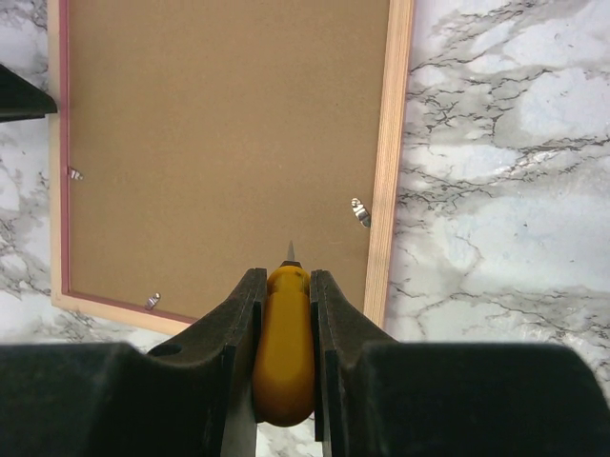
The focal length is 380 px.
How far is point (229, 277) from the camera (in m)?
0.316
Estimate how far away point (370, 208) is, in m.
0.271
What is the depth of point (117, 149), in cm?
34.5
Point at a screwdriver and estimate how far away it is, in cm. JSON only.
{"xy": [284, 371], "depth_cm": 9.0}
